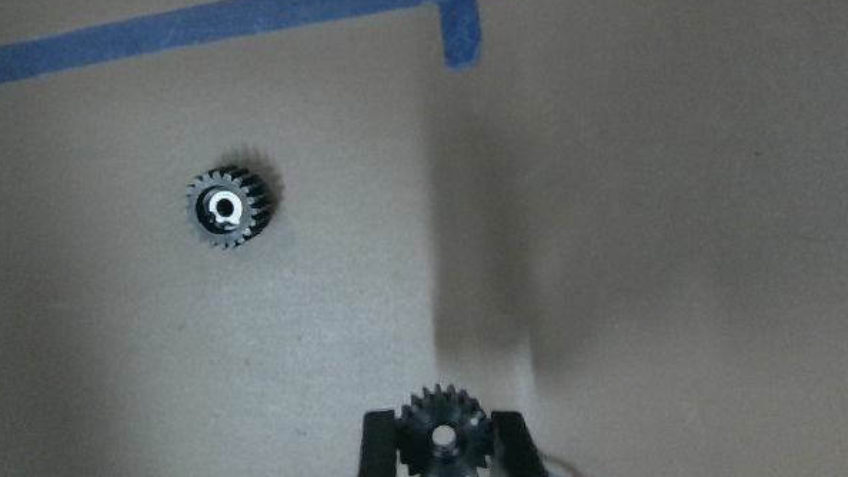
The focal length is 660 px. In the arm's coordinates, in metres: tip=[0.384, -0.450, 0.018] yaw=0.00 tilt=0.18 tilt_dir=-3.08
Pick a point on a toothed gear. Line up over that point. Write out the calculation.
Toothed gear: at (443, 427)
Spot straight below the gripper: (442, 453)
Gap right in the image: about 0.001 m
Gap up in the image: about 0.007 m
Image right, in the arm's axes = (cos(yaw), sin(yaw)) = (cos(0.00), sin(0.00)) = (1.000, 0.000)
Image up, in the arm's axes = (-sin(yaw), cos(yaw)) = (0.000, 1.000)
Move = gap right * image right + gap up * image up = 0.001 * (1.000, 0.000) + 0.007 * (0.000, 1.000) = (0.001, 0.007) m
Goal = tip + move = (0.384, -0.450) + (0.001, 0.007) = (0.385, -0.443) m
Distance to move = sqrt(0.001^2 + 0.007^2) = 0.007 m
Lined up before moving (within 0.02 m)? 0.007 < 0.02, so yes
